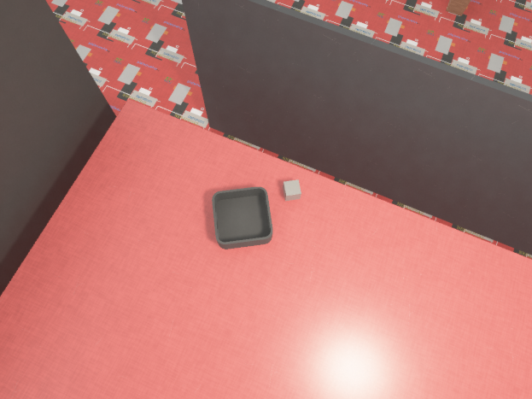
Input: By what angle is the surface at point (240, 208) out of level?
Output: around 0°
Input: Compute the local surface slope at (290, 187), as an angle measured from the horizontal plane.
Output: around 0°
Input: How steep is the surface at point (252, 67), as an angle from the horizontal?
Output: around 90°
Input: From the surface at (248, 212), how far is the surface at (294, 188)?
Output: around 12.0 cm
